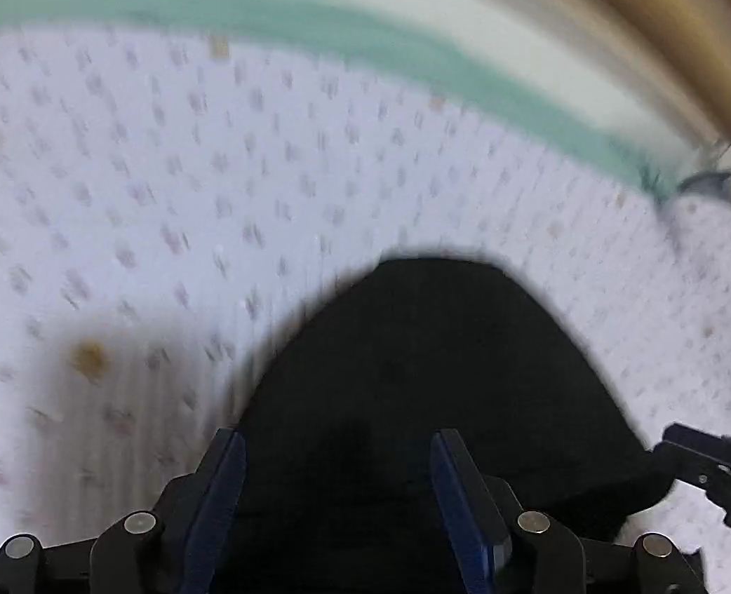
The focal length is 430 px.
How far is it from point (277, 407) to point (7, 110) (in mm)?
279

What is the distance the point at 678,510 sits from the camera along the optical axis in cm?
34.5

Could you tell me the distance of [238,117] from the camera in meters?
0.295

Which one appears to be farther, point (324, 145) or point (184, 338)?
point (324, 145)

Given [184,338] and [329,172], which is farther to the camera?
[329,172]

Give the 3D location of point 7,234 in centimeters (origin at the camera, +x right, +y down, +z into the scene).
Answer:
(-20.2, -3.9, 18.2)

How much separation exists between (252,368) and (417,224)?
6.81 inches

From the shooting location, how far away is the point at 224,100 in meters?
0.294

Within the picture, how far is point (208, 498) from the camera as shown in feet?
0.269

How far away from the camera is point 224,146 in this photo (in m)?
0.279

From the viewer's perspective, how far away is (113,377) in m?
0.190

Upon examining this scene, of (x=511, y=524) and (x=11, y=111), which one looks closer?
(x=511, y=524)

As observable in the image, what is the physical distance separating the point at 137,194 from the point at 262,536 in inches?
8.15

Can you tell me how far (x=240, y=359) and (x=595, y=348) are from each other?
324mm

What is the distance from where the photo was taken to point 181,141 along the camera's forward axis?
265 millimetres

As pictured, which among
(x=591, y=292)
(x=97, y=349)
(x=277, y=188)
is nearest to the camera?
(x=97, y=349)

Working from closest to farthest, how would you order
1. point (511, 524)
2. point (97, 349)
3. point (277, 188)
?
point (511, 524) < point (97, 349) < point (277, 188)

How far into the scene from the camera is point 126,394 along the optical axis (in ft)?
0.623

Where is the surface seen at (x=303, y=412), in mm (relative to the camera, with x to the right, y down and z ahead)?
(-32, 59, 217)

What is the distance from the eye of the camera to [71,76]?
238 millimetres

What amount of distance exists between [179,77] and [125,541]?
326 mm

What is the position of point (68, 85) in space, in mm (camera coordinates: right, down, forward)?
(-214, -160, 235)

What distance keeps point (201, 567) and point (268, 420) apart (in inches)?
5.70
